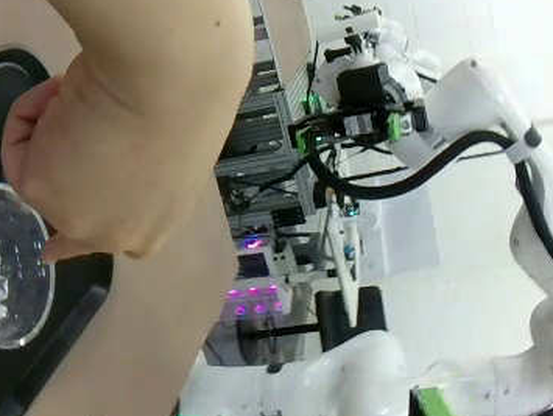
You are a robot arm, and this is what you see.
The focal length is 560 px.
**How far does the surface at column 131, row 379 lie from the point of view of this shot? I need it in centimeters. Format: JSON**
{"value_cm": 60.0}

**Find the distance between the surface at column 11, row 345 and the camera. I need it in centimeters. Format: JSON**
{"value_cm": 27.5}

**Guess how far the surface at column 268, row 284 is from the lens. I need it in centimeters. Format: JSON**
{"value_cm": 287.3}

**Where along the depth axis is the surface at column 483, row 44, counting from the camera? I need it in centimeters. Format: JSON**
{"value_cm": 361.5}

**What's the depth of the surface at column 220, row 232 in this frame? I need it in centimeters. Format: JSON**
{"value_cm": 94.6}

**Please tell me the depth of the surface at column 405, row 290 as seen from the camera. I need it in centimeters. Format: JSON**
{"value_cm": 441.6}

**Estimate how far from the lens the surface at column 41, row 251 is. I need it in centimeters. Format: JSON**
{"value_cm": 31.9}

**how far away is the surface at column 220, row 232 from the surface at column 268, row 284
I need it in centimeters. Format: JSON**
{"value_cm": 195.9}

